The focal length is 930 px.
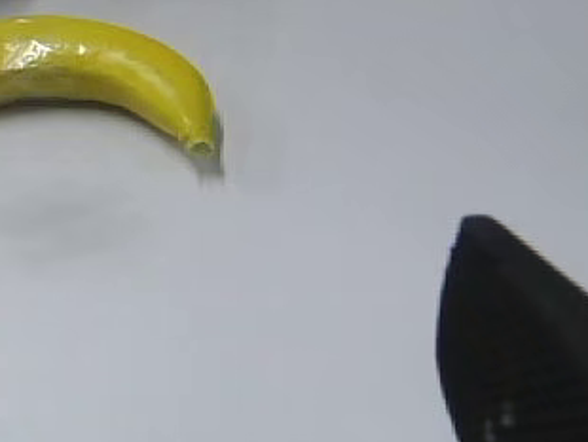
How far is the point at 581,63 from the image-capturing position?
0.455 m

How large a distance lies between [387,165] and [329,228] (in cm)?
4.3

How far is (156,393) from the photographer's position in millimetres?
363

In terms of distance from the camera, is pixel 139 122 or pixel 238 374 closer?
pixel 238 374

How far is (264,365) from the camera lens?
37.0cm

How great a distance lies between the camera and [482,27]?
0.467 meters

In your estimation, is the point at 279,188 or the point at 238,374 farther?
the point at 279,188

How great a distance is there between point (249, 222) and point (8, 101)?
127mm

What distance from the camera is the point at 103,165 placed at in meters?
0.418

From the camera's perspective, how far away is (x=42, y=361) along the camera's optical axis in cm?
36.9

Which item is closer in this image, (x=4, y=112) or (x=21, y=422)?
(x=21, y=422)

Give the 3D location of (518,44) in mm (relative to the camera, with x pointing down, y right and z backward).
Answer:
(-87, 110, -460)

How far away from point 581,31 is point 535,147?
80 mm

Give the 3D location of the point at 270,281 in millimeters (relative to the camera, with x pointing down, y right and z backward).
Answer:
(25, -10, -388)

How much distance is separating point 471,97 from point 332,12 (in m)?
0.085

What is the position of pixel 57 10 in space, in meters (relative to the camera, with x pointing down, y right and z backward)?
(-0.109, -0.123, -0.469)

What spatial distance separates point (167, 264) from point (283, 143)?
0.080 metres

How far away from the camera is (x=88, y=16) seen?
0.466 m

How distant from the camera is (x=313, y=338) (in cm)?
37.6

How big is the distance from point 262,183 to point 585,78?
0.537ft

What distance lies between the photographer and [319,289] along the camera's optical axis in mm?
387
